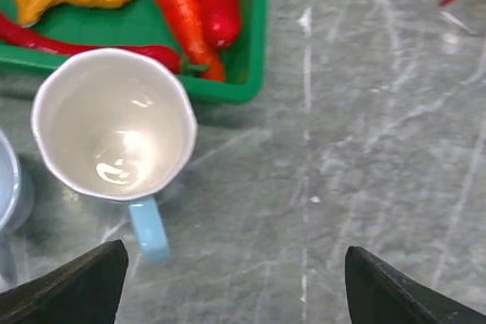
If the robot's other arm moved the light-blue handle into line with this gripper, toward which side of the image would it move it? -> Right.
Is the white cup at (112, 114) over to the right of my hand? -> No.
Is the claw currently positioned left of the tray at (137, 24)? -> No.
The light-blue handle is the goal: which vertical direction on screen gets the tray at (137, 24) there? -> Down.
Is 12 cm of forward travel enough to carry the fingertips beyond the point where they line up with the tray at (137, 24)? -> No.
To get the tray at (137, 24) onto the white cup, is the required image direction down or up? -> Down.
